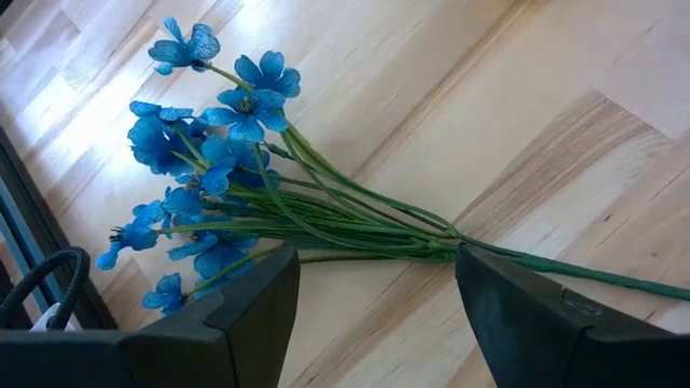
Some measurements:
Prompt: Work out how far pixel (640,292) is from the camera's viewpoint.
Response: ~14.7 centimetres

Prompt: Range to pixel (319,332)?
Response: ~18.3 centimetres

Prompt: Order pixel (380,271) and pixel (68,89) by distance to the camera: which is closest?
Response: pixel (380,271)

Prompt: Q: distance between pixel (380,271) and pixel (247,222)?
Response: ~7.5 centimetres

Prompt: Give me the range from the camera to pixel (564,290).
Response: ~7.3 centimetres

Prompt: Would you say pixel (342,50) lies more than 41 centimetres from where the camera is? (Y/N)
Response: N

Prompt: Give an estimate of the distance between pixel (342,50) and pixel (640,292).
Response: ~19.2 centimetres

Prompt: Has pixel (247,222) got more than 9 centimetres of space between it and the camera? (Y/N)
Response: Y

